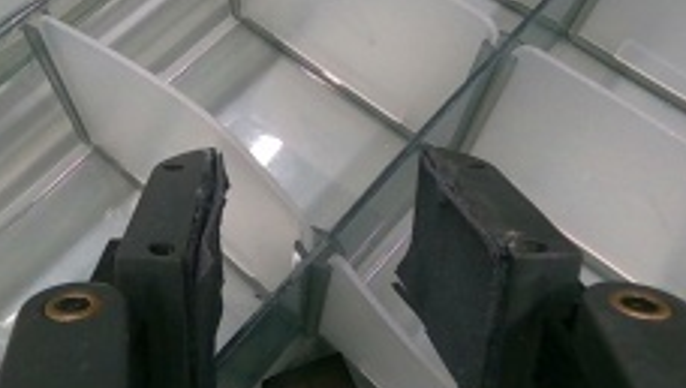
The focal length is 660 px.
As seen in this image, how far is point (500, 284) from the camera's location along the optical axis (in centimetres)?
6.5

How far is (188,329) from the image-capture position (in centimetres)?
6.6

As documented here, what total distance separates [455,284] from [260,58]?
0.097 m

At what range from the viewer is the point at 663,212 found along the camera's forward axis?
0.385 ft

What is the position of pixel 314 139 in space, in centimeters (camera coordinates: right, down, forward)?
(-0.7, -1.2, 14.8)

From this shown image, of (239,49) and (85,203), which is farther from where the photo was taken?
(239,49)

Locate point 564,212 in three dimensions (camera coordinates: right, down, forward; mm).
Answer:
(44, 4, 136)

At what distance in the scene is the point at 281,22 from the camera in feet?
0.499

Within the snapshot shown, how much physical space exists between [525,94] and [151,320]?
0.080 metres

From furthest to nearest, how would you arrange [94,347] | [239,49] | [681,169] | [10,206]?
[239,49] → [10,206] → [681,169] → [94,347]

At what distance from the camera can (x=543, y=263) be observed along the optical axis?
6.4 cm

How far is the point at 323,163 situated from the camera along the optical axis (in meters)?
0.145

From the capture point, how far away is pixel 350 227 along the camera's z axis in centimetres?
9.2

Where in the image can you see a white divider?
(154,139)

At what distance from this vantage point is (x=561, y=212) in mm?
136

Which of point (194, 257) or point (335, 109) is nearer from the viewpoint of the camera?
point (194, 257)

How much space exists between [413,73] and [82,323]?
0.094 meters

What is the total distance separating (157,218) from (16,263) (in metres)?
0.076
